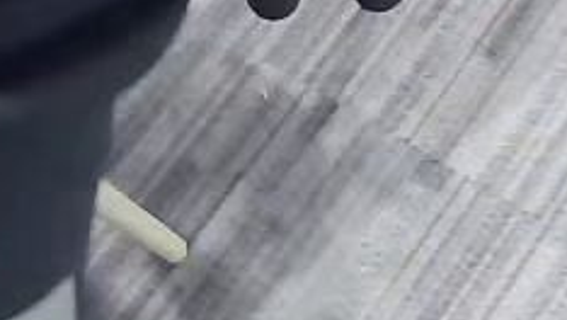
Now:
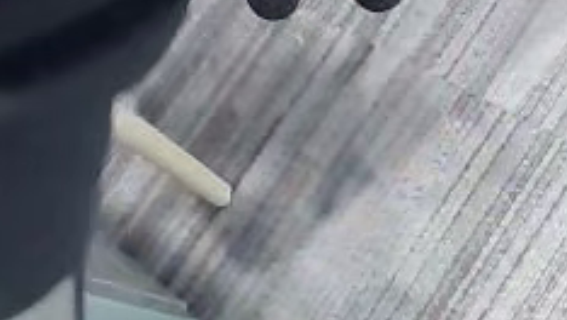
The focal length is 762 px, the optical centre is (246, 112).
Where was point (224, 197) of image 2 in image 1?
[178, 254]
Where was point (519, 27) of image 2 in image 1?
[483, 95]
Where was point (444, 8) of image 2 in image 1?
[410, 70]
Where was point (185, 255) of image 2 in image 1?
[134, 314]
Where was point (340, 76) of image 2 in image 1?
[303, 133]
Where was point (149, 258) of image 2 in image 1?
[96, 315]
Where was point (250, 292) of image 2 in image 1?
out of view
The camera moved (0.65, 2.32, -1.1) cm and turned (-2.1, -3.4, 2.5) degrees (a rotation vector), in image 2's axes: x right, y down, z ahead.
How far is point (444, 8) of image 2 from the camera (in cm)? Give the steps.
Same point in image 1: (410, 70)
Lens distortion: small
With the camera's turn undone = (410, 70) rotated by (2.1, 3.4, -2.5) degrees = (456, 33)
Shift in y = 33 - 8 = 25 px
Pixels from centre = 33 - 112 = -79 px
Depth = (focal length * move down - pixels from centre * move ahead) / shift = (762 * 2.32 - (-79) * (-1.1)) / 25 = (1767.84 - 86.9) / 25 = 1680.94 / 25 = 67.2 cm
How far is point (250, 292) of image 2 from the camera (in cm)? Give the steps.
Same point in image 1: out of view, so can't triangulate
Depth: about 64.5 cm
